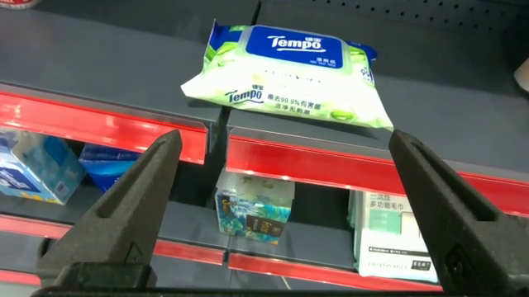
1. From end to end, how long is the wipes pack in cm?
18.0 centimeters
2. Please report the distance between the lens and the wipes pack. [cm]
25.2 centimeters
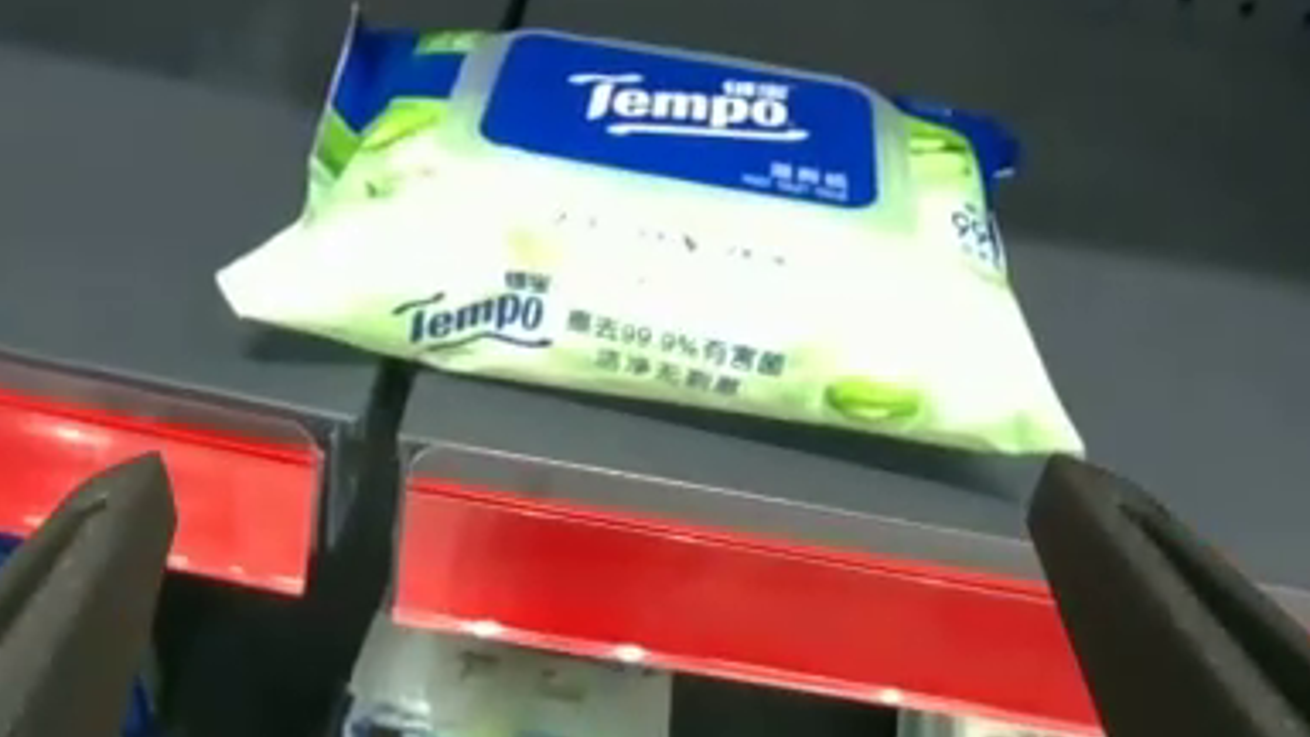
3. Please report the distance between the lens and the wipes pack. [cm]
25.4 centimeters
